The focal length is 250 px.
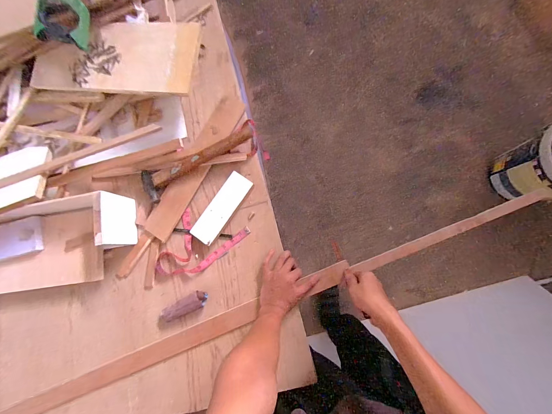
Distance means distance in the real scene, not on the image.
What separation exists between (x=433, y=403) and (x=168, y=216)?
62.3 cm

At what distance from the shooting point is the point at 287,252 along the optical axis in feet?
1.979

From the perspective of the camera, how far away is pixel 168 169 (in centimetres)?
64.9

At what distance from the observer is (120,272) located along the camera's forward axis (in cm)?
65.2

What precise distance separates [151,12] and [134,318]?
0.805 meters

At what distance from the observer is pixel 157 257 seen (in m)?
0.647

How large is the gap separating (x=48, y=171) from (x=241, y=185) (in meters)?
0.493

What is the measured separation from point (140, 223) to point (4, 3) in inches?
24.30

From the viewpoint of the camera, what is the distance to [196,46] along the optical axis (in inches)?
23.50

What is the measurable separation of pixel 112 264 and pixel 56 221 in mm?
200

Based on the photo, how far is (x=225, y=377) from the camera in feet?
1.014

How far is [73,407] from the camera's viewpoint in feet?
2.097

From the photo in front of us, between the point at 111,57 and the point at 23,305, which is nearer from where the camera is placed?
the point at 111,57

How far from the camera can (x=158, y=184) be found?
2.124 feet

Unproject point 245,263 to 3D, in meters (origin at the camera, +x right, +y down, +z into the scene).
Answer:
(-0.077, 0.140, 0.628)

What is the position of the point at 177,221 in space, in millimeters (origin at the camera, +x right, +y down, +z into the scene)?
(-253, 38, 654)

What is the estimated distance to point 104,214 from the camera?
577 mm

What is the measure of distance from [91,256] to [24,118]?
16.38 inches

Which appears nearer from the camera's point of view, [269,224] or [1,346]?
[269,224]

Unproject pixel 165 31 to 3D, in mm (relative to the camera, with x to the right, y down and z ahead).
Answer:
(-259, -413, 598)
